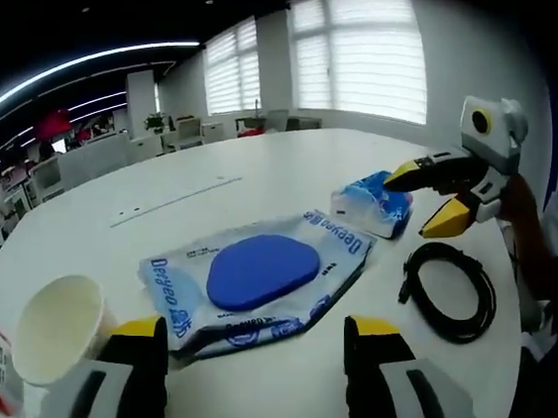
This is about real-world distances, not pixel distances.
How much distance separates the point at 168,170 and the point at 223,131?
297.6cm

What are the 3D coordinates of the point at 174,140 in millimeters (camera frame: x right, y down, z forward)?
(-1511, -1044, 2724)

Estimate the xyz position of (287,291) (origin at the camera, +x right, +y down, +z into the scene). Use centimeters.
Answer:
(0.8, 6.9, 16.7)

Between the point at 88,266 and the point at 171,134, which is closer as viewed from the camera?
the point at 88,266

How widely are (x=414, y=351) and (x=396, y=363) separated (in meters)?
0.095

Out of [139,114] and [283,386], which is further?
[139,114]

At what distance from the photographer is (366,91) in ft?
6.269

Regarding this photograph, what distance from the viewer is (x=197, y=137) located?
291.3 centimetres

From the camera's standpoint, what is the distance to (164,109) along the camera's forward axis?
585.2 centimetres

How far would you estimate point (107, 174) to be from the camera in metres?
0.609

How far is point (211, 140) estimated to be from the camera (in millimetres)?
3103

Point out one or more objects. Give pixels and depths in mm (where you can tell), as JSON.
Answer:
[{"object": "blue tissue packet", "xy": [377, 200], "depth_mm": 249}, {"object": "coiled black cable", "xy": [446, 290]}, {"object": "paper cup", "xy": [55, 327]}]

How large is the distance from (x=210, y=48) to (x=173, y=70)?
7.222 ft

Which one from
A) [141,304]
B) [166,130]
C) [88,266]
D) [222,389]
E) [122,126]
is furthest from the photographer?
[122,126]

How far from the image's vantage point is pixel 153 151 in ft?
8.239

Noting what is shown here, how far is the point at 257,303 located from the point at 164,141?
336.5 cm

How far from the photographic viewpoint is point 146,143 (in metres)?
2.384

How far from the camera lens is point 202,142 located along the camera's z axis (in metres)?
2.987
